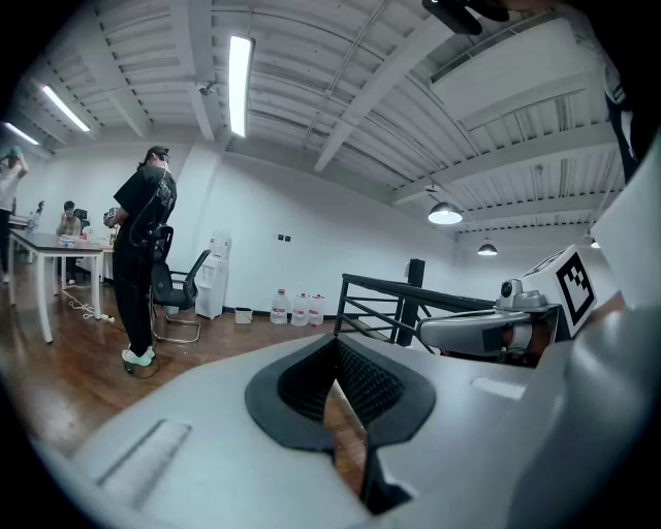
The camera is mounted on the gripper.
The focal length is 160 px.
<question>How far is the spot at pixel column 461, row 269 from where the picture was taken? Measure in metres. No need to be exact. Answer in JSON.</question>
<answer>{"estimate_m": 4.1}</answer>
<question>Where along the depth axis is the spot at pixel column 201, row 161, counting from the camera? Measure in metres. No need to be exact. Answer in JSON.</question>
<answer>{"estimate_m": 1.5}</answer>
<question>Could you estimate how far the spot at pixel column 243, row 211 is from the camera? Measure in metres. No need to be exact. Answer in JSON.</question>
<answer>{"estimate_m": 2.0}</answer>
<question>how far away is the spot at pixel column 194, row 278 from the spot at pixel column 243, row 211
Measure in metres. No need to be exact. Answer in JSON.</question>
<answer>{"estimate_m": 1.1}</answer>
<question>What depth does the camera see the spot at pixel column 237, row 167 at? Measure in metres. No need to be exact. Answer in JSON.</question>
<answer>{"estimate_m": 1.9}</answer>
